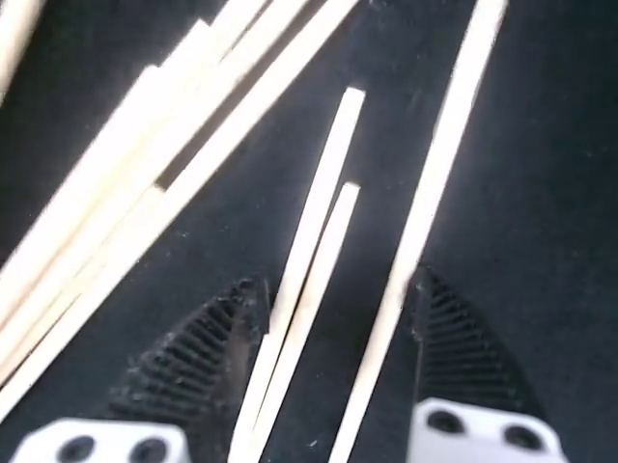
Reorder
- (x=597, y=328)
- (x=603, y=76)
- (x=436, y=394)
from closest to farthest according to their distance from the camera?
1. (x=436, y=394)
2. (x=603, y=76)
3. (x=597, y=328)

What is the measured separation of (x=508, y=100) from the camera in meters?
0.108

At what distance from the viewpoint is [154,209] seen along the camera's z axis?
0.116 metres

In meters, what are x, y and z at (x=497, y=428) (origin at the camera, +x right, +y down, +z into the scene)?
(0.031, 0.034, 0.075)

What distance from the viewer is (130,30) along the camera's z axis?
0.326 ft

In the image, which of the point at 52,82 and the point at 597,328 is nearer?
the point at 52,82

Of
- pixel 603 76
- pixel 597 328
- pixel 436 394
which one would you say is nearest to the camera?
pixel 436 394

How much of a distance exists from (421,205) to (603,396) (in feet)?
0.310

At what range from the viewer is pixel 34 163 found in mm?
111

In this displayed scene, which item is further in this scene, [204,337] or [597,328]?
[597,328]

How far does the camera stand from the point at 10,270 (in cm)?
12.1

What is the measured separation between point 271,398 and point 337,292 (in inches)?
1.75

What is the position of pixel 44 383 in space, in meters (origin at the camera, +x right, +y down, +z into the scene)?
(-0.087, 0.048, 0.138)

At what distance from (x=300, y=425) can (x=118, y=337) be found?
0.215 ft

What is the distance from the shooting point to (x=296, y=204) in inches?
4.60

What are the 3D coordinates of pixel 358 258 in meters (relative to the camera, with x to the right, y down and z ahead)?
(0.011, 0.008, 0.123)

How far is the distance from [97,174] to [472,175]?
97 mm

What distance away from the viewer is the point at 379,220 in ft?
0.391

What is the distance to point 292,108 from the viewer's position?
0.352ft

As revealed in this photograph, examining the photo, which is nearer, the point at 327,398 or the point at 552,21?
the point at 552,21

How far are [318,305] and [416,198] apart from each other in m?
0.042

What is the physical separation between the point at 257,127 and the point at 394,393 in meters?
0.094

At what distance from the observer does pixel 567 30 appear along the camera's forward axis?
0.334 feet
